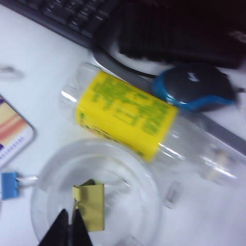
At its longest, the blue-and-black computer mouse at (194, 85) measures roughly 9.1 cm.
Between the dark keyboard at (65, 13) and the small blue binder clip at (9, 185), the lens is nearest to the small blue binder clip.
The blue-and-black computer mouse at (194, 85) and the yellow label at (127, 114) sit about 8.4 cm from each other.
